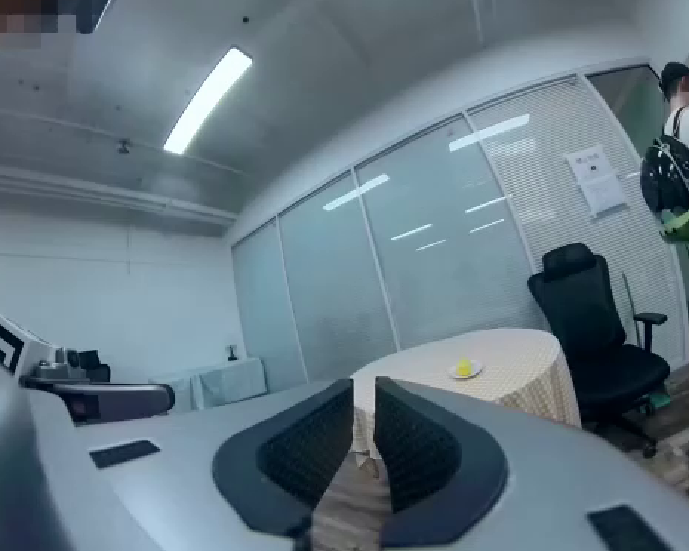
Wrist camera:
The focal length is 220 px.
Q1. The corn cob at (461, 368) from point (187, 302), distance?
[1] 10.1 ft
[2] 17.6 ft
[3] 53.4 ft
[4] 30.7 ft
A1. 1

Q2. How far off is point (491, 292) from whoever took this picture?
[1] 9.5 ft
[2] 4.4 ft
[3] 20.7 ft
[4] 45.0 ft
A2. 2

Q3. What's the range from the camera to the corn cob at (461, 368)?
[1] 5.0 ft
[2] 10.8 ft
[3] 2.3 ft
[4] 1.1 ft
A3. 3

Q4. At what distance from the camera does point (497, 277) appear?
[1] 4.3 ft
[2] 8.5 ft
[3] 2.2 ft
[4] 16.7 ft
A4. 1

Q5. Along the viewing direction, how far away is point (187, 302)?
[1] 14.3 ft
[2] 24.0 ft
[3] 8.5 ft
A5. 3

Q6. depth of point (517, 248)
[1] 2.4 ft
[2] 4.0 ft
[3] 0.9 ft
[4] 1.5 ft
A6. 2

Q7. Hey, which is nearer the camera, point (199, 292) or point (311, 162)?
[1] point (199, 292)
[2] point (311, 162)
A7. 2

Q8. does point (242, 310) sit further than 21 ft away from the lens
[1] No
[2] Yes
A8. 1

